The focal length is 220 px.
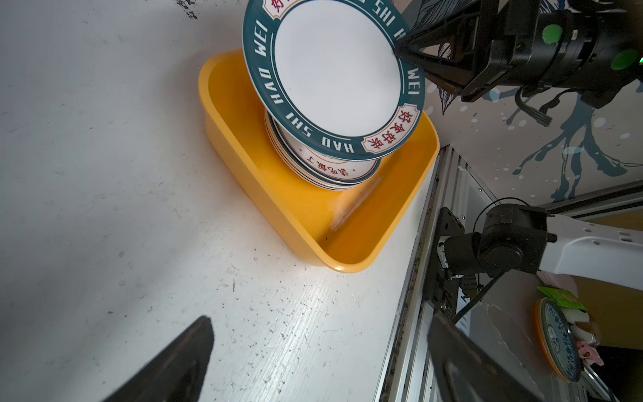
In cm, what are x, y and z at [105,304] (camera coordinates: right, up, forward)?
(-16.5, -7.8, 17.4)

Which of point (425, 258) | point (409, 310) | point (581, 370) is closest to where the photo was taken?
point (409, 310)

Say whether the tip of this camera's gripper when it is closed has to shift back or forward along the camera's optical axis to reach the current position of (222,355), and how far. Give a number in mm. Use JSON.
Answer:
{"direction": "forward", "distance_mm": 108}

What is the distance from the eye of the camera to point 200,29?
0.992 feet

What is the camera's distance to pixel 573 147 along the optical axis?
0.481 m

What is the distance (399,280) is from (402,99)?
0.245 meters

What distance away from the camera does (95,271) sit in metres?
0.177

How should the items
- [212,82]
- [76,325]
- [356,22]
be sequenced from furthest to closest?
[356,22], [212,82], [76,325]

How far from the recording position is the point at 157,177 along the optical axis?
221 mm

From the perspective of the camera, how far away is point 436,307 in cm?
35.9

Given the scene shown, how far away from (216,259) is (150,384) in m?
0.173

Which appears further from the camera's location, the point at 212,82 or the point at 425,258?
the point at 425,258

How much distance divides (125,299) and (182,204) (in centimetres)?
8.4

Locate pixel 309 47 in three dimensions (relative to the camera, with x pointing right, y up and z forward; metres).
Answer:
(-0.010, 0.131, 0.213)

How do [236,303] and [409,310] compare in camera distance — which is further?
[409,310]

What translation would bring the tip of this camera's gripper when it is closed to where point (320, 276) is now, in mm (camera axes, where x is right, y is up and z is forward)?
(2, -42, 184)

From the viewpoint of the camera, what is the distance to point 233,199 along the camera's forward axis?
0.253 metres

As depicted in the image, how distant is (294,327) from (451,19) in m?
0.332

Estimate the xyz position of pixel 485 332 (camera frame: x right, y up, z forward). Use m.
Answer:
(0.301, -0.231, 0.410)

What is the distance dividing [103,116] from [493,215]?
49.2 centimetres

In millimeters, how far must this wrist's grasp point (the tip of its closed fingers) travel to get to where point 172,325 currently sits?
165

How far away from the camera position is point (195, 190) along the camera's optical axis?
0.235 m

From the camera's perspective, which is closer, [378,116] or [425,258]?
[378,116]

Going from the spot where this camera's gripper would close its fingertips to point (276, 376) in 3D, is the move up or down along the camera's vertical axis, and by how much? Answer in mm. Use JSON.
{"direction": "down", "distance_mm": 112}

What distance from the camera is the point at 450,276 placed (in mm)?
393

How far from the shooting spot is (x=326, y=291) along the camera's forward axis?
276 mm

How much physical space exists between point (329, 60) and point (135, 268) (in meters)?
0.245
